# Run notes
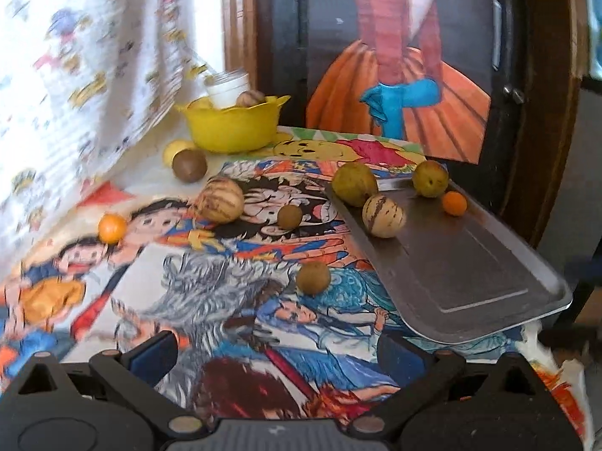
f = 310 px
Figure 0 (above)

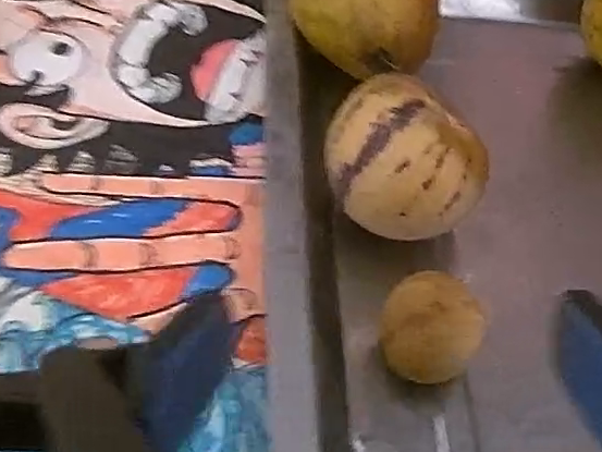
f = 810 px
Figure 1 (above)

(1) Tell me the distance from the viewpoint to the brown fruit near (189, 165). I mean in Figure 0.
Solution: The camera is separated from the brown fruit near (189, 165) by 0.445 metres.
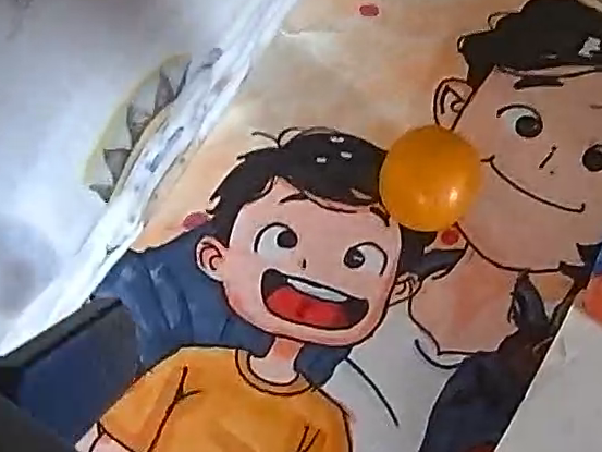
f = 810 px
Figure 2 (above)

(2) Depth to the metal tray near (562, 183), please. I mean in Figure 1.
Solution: The distance between the lens and the metal tray near (562, 183) is 0.279 metres.
